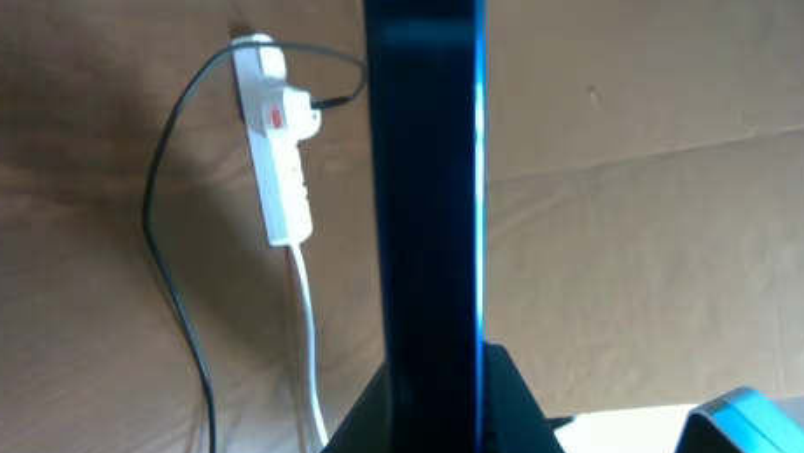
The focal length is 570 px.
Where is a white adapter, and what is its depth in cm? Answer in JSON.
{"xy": [282, 119], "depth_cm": 52.4}
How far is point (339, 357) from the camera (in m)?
0.680
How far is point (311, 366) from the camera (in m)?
0.583
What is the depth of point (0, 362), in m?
0.279
